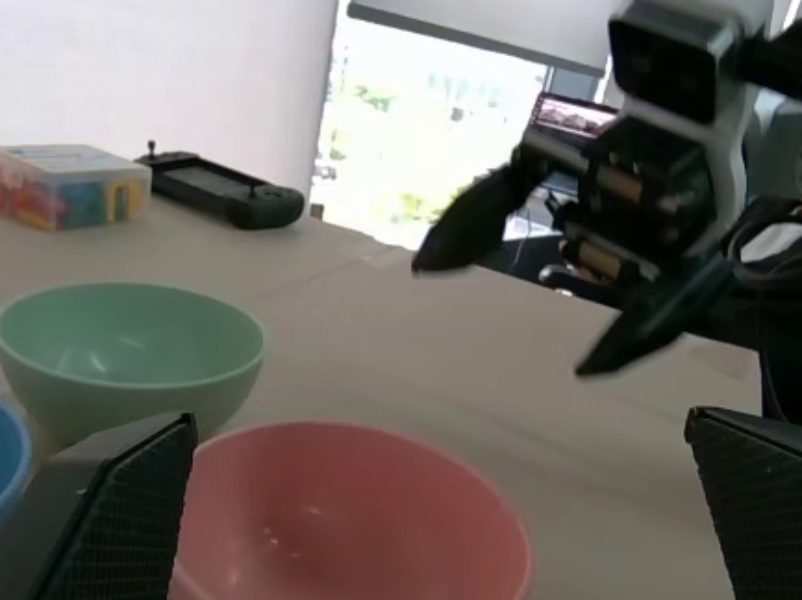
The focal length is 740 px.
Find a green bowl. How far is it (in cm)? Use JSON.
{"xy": [108, 354], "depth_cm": 41.5}
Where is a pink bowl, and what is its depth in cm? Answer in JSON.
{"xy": [350, 573], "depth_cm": 29.3}
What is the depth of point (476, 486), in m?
0.287
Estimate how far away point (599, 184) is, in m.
0.285
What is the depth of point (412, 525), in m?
0.300
